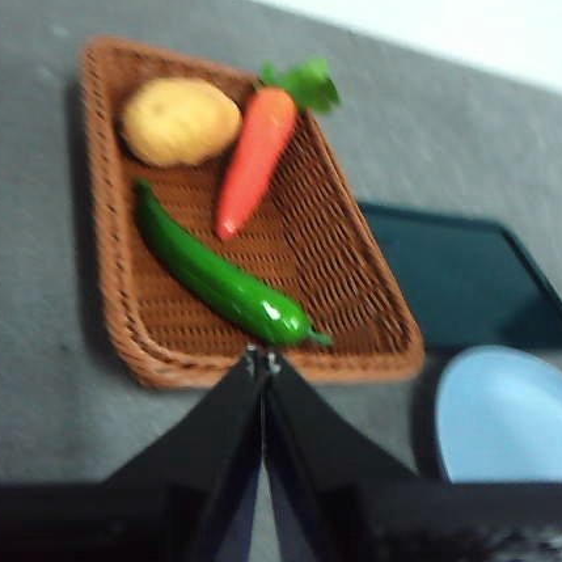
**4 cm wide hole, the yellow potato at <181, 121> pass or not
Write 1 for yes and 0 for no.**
0

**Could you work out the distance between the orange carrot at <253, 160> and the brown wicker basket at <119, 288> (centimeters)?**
In the real scene, the orange carrot at <253, 160> and the brown wicker basket at <119, 288> are separated by 18.1 cm, point to point.

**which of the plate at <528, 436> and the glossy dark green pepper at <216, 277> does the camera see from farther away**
Measured from the camera, the farther of the plate at <528, 436> and the glossy dark green pepper at <216, 277> is the plate.

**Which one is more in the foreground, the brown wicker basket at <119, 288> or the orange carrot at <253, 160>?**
Between the brown wicker basket at <119, 288> and the orange carrot at <253, 160>, the one that comes first in depth is the brown wicker basket.

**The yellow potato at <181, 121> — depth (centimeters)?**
The yellow potato at <181, 121> lies at roughly 42.0 cm from the camera.

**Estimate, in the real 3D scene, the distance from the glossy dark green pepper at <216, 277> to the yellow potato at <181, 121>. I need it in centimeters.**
The straight-line distance between the glossy dark green pepper at <216, 277> and the yellow potato at <181, 121> is 12.5 cm.

